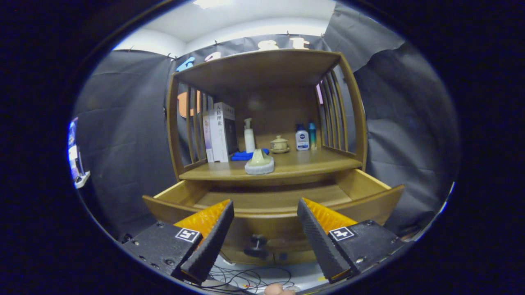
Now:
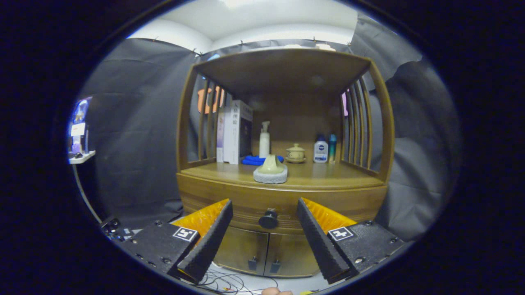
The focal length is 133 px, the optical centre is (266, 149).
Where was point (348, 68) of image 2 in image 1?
[319, 63]
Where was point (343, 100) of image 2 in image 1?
[318, 90]
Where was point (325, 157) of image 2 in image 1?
[306, 145]
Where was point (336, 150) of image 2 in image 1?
[316, 137]
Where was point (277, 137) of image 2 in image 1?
[260, 132]
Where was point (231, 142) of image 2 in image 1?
[219, 142]
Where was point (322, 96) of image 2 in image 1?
[297, 89]
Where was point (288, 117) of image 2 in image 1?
[267, 112]
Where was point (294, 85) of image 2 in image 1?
[270, 82]
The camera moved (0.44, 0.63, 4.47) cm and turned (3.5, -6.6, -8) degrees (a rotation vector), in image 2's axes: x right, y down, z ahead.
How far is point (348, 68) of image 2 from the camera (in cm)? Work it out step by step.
Same point in image 1: (319, 63)
Lens distortion: too large to triangulate
Depth by eye ≈ 27.7 cm
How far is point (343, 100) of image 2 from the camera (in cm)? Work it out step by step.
Same point in image 1: (318, 90)
Lens distortion: too large to triangulate
Depth by eye ≈ 48.0 cm
